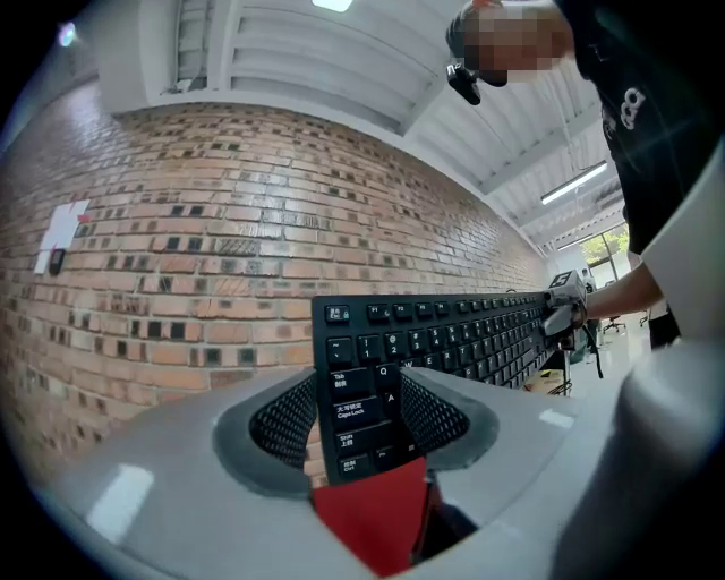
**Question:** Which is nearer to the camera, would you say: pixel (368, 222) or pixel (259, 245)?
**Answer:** pixel (259, 245)

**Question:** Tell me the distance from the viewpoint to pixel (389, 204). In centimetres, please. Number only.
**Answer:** 79.1

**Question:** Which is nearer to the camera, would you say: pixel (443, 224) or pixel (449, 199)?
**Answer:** pixel (443, 224)

